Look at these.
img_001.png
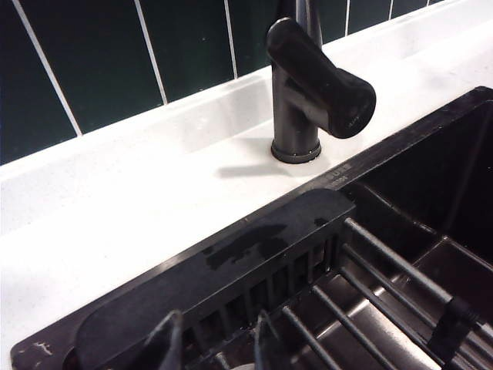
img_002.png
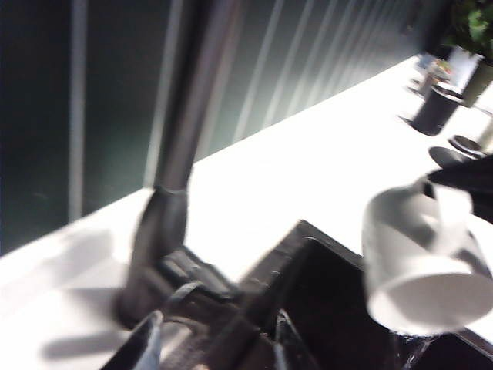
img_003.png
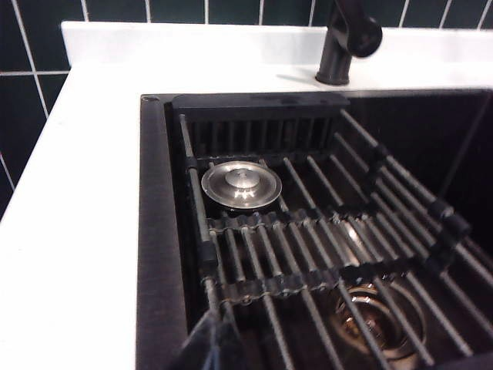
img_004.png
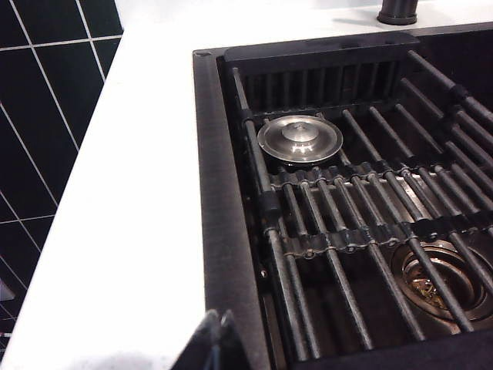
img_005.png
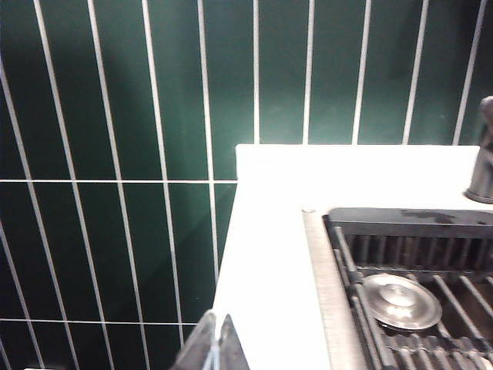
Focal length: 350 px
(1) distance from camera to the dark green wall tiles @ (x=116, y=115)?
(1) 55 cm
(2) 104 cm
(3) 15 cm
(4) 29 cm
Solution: (1)
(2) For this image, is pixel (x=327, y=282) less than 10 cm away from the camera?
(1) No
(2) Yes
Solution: (1)
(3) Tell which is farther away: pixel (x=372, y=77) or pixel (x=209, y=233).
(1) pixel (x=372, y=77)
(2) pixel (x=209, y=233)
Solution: (2)
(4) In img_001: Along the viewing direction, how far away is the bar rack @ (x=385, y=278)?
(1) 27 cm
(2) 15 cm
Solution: (1)
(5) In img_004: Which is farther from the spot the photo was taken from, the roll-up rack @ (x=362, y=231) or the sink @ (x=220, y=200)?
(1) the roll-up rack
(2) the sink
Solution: (1)
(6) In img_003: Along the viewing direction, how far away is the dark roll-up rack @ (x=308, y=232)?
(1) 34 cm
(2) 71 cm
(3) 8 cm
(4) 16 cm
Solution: (1)
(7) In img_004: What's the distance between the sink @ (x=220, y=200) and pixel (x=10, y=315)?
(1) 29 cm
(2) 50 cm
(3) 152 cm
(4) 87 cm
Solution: (4)
